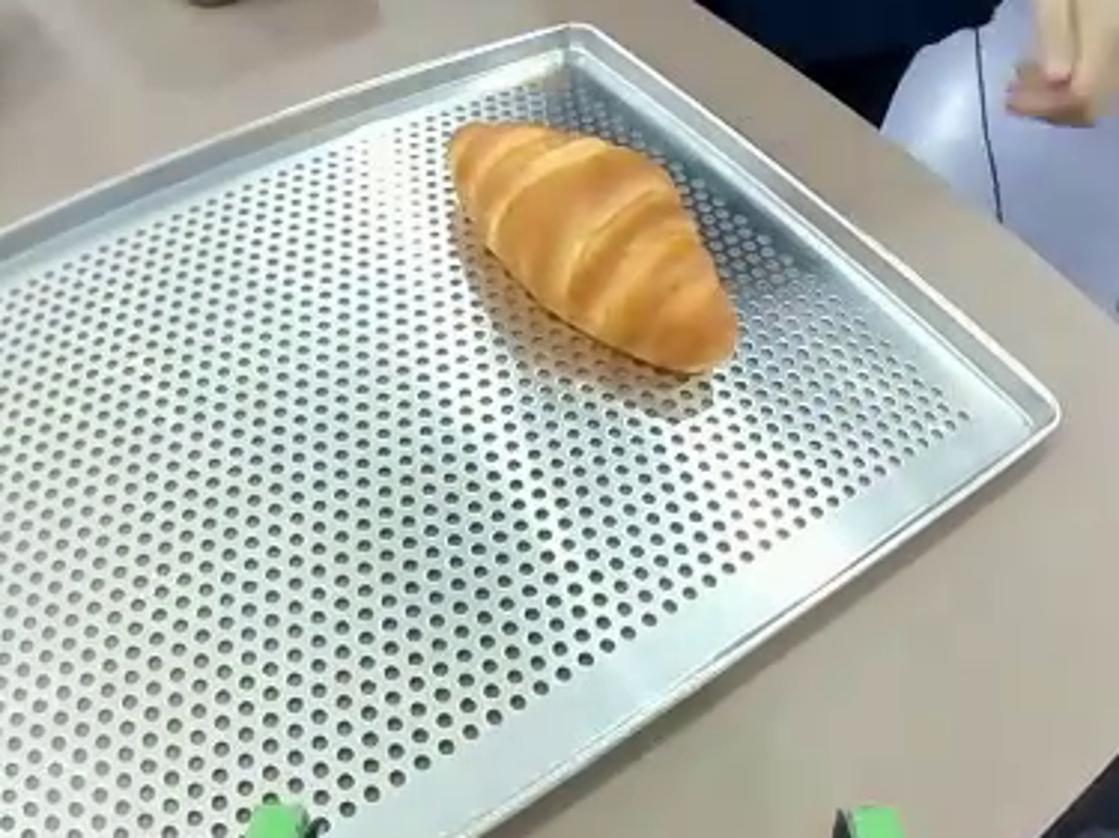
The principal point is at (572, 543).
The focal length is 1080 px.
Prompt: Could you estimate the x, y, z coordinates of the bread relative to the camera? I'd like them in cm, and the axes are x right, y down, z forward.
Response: 0.5, -11.0, 36.0

